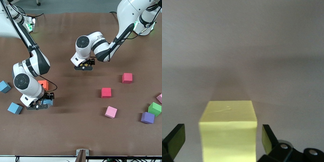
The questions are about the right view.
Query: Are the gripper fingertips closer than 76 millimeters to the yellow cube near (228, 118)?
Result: Yep
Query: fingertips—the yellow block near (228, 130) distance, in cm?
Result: About 3.5 centimeters
